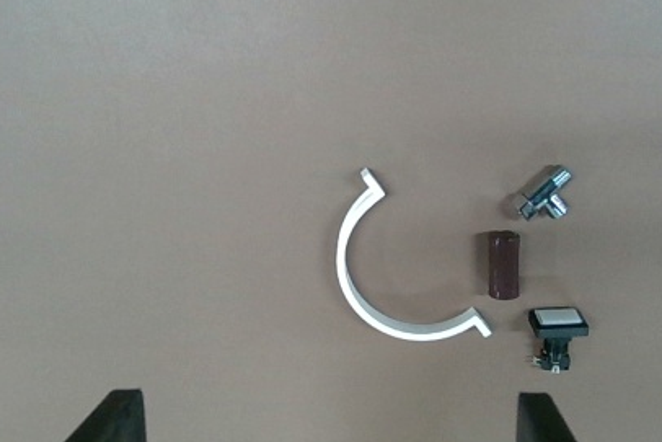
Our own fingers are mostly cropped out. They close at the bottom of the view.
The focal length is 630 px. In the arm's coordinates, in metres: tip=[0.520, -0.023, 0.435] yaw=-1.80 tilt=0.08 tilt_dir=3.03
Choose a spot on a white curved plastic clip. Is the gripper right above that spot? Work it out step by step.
White curved plastic clip: at (374, 191)
Going straight down, the gripper lands at: (355, 177)
Gap right in the picture ≈ 0.018 m
Gap up in the picture ≈ -0.010 m
Picture right, in the arm's axes = (cos(yaw), sin(yaw)) = (cos(-1.80), sin(-1.80)) = (-0.227, -0.974)
Picture up, in the arm's axes = (-sin(yaw), cos(yaw)) = (0.974, -0.227)
Move = gap right × picture right + gap up × picture up = 0.018 × (-0.227, -0.974) + (-0.010) × (0.974, -0.227) = (-0.014, -0.015) m
Goal = tip + move = (0.520, -0.023) + (-0.014, -0.015) = (0.506, -0.038) m
Length of the move = √((-0.014)² + (-0.015)²) = 0.021 m
Lined up (within 0.02 m)? 0.021 ≥ 0.02, so no
